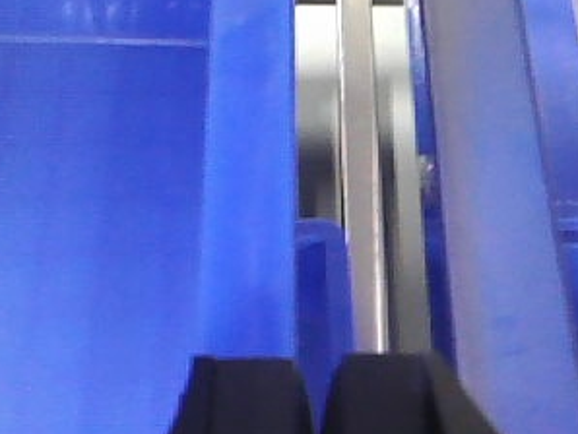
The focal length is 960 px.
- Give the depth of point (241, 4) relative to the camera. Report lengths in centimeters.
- 20.1 centimeters.
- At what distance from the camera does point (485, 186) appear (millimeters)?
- 317 millimeters.
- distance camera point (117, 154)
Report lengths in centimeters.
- 34.7 centimeters.
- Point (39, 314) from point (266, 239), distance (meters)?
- 0.162 meters.
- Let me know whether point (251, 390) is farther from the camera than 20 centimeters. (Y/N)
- N.
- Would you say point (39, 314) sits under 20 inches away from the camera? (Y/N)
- Y.
